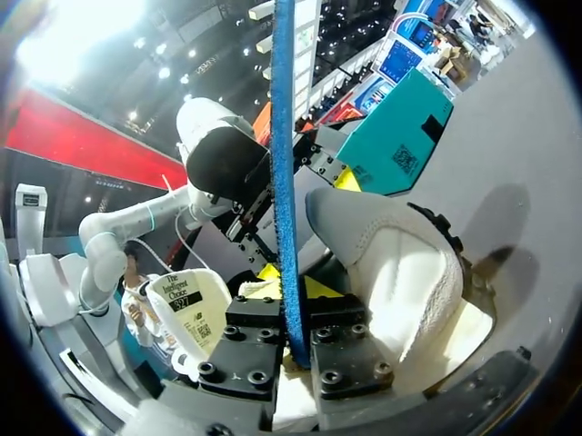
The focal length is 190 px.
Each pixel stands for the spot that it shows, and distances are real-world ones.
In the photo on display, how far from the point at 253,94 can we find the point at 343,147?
20.822 ft

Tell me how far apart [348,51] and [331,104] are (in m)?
2.58

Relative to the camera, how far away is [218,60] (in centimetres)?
370.1

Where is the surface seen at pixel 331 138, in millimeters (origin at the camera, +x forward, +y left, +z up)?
(784, -156, 305)

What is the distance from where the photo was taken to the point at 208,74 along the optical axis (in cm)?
389.5

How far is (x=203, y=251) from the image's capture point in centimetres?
261.5

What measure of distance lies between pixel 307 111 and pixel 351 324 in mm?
7768

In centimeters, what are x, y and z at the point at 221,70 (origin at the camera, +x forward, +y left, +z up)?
(401.8, 203.1, 382.9)

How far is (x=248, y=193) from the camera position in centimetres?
19.9

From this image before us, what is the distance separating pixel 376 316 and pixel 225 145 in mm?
163

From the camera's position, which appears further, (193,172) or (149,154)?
(149,154)

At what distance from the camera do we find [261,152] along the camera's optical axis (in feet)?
0.61

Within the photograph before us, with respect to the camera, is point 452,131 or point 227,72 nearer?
point 452,131

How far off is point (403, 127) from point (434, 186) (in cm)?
14.0

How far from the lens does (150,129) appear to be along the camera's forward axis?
3.90 metres

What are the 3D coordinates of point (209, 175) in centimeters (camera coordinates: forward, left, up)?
(16.1, 7.7, 3.0)

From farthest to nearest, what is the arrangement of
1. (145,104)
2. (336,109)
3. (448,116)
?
(336,109)
(145,104)
(448,116)

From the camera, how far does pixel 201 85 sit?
4.03m

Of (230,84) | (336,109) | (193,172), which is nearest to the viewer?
(193,172)

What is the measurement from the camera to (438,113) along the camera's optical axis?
0.30m

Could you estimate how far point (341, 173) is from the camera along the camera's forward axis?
0.15 meters

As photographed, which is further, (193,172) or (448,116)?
(448,116)

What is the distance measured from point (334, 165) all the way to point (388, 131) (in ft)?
0.71
